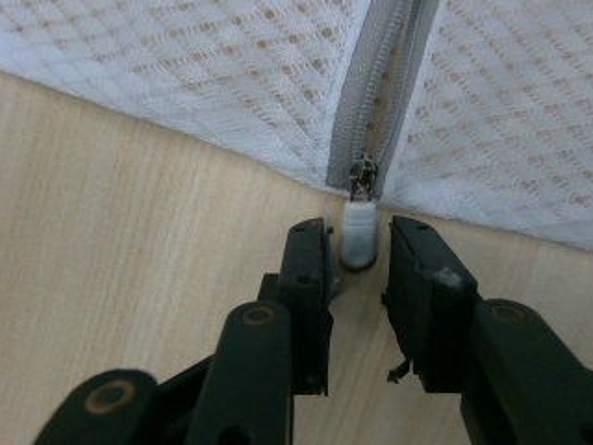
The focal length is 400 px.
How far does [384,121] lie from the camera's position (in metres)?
0.111

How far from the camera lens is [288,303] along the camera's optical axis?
0.239 ft

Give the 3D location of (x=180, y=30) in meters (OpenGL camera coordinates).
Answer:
(-0.032, 0.054, -0.115)

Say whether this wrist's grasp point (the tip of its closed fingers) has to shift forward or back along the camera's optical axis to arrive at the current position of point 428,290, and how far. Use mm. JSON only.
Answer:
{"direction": "back", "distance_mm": 42}

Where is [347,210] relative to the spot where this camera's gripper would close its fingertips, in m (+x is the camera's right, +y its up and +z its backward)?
(-0.004, 0.011, -0.001)

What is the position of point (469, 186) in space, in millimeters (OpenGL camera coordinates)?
(49, 10, -110)

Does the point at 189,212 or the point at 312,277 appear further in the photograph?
the point at 189,212

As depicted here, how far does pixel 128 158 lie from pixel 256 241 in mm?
45

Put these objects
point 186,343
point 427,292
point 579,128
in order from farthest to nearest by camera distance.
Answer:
1. point 186,343
2. point 579,128
3. point 427,292

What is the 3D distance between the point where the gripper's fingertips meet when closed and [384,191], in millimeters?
18

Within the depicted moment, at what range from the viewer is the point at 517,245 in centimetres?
11.1

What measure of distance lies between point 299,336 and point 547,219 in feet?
0.268

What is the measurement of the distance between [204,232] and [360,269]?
0.155ft

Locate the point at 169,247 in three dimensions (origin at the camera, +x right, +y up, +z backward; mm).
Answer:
(-38, -7, -123)

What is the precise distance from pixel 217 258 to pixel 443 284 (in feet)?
0.237

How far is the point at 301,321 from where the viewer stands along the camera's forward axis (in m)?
0.072

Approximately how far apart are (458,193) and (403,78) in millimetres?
36

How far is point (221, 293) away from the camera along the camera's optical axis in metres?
0.123

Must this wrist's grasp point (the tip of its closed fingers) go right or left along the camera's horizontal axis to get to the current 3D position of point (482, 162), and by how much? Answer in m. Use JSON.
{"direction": "right", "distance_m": 0.034}

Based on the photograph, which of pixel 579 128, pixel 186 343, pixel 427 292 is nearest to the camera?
pixel 427 292

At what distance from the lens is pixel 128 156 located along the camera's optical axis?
0.399 feet

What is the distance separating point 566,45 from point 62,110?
5.66 inches

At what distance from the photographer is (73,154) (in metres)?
0.123

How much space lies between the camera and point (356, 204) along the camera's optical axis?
0.113 m

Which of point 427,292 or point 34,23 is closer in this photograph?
point 427,292

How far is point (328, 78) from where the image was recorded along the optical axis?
0.111 metres

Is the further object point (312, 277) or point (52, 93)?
point (52, 93)
